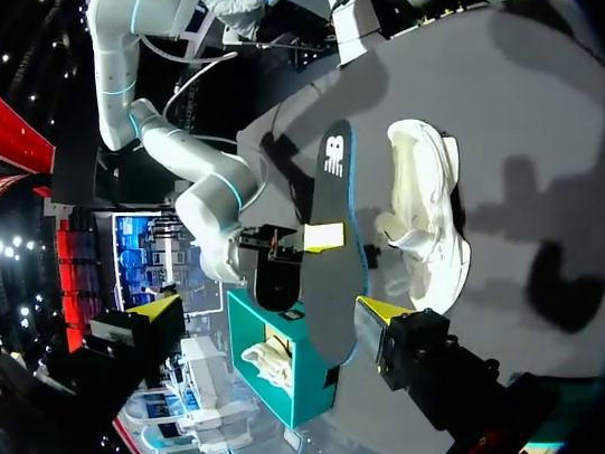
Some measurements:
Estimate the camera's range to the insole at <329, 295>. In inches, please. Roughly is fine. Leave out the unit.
9
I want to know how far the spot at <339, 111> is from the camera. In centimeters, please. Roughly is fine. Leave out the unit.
50
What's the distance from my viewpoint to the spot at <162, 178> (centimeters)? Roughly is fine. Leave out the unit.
201
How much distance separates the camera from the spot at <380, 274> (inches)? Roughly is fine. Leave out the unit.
17
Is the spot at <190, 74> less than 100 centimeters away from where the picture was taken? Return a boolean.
False
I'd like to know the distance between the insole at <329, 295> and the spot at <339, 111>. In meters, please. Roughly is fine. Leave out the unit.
0.44
